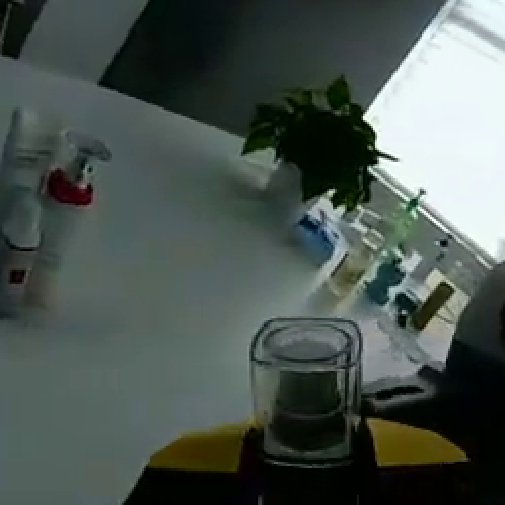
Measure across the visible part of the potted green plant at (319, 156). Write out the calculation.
Physical span ≈ 35.2 cm
Edges: (283, 98), (350, 207)
Span in the image = √((350 − 283)² + (207 − 98)²) = 128 px
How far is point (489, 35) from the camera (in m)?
2.23
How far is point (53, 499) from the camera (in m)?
0.21
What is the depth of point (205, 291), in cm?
57.8
